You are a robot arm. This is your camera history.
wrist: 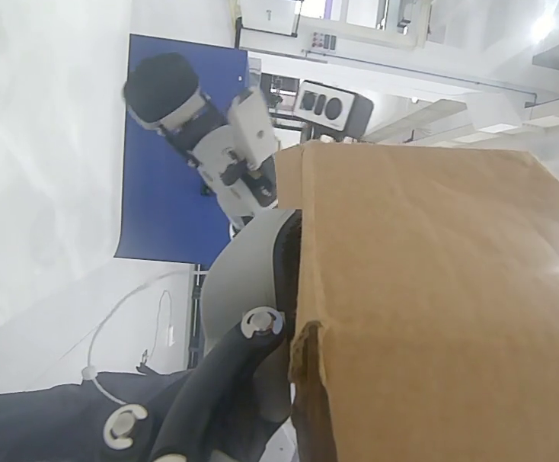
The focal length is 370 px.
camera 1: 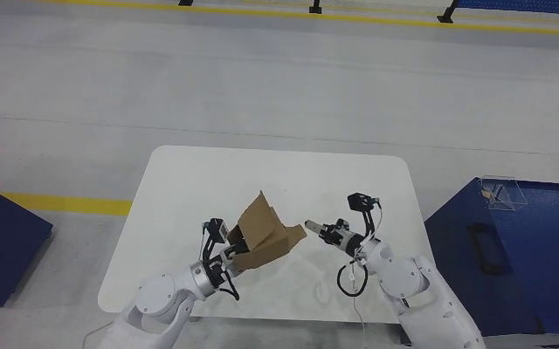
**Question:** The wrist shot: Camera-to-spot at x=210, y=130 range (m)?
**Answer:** 0.298 m.

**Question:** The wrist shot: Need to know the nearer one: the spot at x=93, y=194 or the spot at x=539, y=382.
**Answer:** The spot at x=539, y=382.

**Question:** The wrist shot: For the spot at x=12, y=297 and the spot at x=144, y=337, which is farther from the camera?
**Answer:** The spot at x=144, y=337.

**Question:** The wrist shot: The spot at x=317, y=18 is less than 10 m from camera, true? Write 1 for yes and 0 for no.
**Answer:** 1

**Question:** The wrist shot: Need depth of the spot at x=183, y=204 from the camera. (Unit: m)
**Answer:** 0.675 m.

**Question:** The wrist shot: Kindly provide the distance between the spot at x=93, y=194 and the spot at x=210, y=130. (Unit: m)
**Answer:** 0.292 m.

